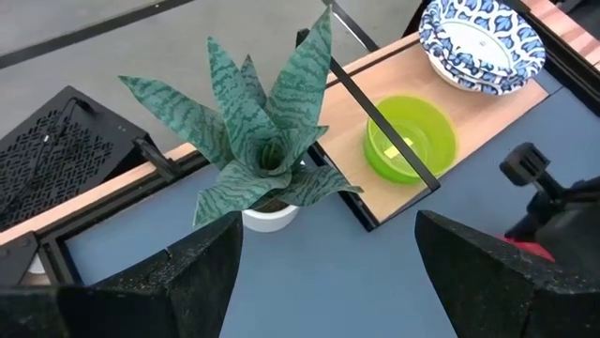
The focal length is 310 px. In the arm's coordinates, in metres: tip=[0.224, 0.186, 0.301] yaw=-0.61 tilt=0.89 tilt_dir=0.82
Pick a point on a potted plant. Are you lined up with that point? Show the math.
Potted plant: at (253, 137)
Spot straight below the gripper: (269, 312)
Gap right in the image ~ -0.034 m
Gap up in the image ~ 0.125 m
Image right, in the arm's axes = (cos(yaw), sin(yaw)) = (cos(-0.61), sin(-0.61)) = (0.820, -0.573)
Image up, in the arm's axes = (-sin(yaw), cos(yaw)) = (0.573, 0.820)
Move = gap right * image right + gap up * image up = -0.034 * (0.820, -0.573) + 0.125 * (0.573, 0.820) = (0.044, 0.122) m
New position = tip + move = (0.224, 0.186) + (0.044, 0.122) = (0.268, 0.308) m
Distance to move = sqrt(0.044**2 + 0.122**2) = 0.130 m
Lined up (within 0.02 m)? 0.130 >= 0.02, so no
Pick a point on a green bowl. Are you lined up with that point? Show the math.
Green bowl: at (417, 120)
Spot straight below the gripper: (269, 312)
Gap right in the image ~ 0.194 m
Gap up in the image ~ 0.248 m
Image right, in the arm's axes = (cos(yaw), sin(yaw)) = (cos(-0.61), sin(-0.61)) = (0.820, -0.573)
Image up, in the arm's axes = (-sin(yaw), cos(yaw)) = (0.573, 0.820)
Move = gap right * image right + gap up * image up = 0.194 * (0.820, -0.573) + 0.248 * (0.573, 0.820) = (0.301, 0.092) m
New position = tip + move = (0.224, 0.186) + (0.301, 0.092) = (0.525, 0.278) m
Distance to move = sqrt(0.301**2 + 0.092**2) = 0.315 m
Lined up (within 0.02 m)? 0.315 >= 0.02, so no
